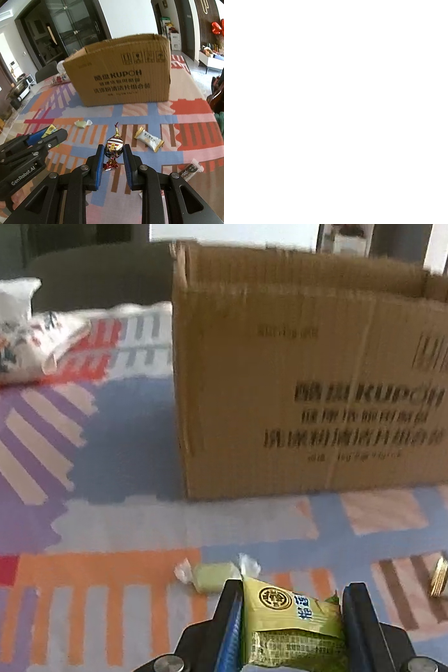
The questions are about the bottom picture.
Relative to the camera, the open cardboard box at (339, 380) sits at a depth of 8.7in.
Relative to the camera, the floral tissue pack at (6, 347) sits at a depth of 15.9in.
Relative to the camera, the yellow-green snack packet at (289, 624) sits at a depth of 4.0in.
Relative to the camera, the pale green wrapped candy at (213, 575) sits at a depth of 8.6in.
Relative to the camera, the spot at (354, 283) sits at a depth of 12.6in.
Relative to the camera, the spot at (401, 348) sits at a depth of 8.2in.
